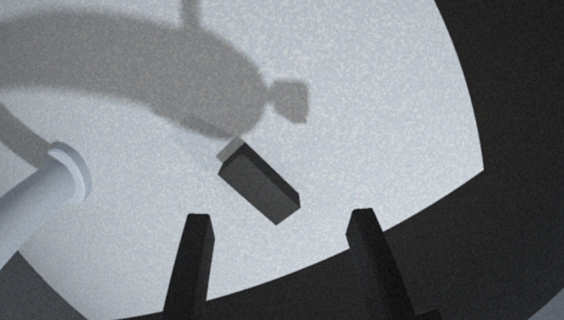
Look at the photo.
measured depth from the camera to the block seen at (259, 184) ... 9.9 inches.
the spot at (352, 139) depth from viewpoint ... 10.4 inches.
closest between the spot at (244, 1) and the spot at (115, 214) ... The spot at (244, 1).
